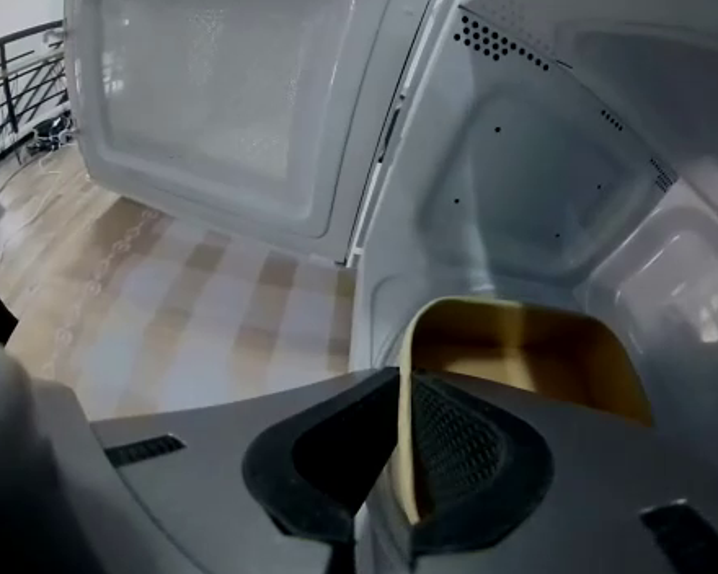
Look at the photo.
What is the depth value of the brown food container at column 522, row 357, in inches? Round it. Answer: 5 in
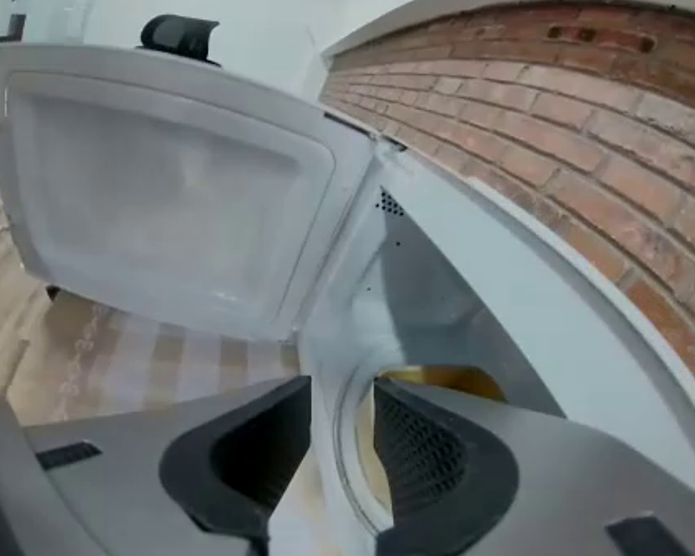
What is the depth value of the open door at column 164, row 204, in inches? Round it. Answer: 6 in
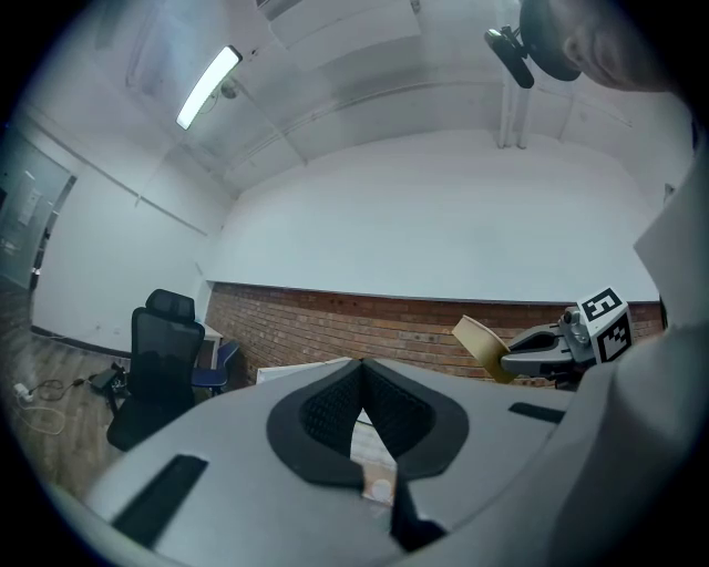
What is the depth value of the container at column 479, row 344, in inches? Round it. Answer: 9 in
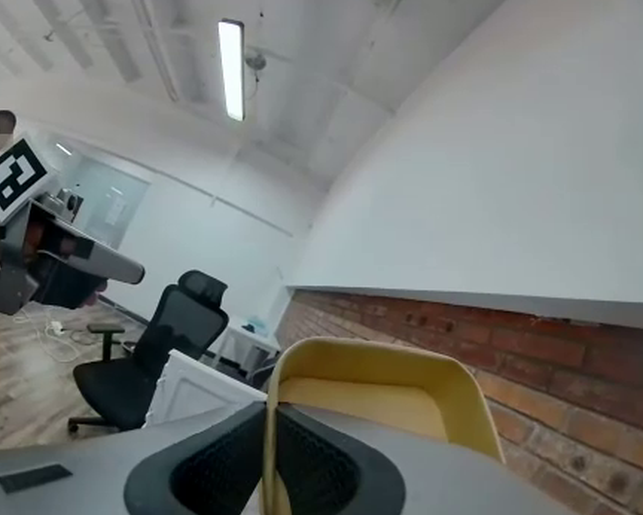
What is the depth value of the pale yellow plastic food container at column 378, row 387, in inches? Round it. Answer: 6 in
